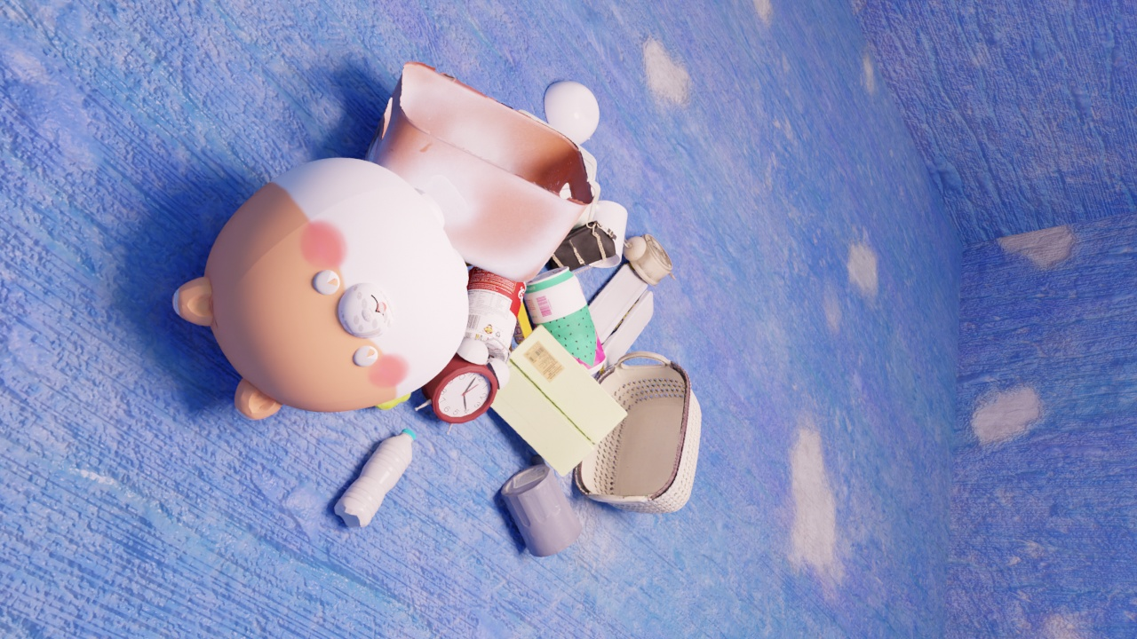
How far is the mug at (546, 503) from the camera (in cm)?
118.5
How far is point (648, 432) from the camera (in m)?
1.24
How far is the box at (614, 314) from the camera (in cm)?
142.7
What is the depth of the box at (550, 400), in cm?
116.4
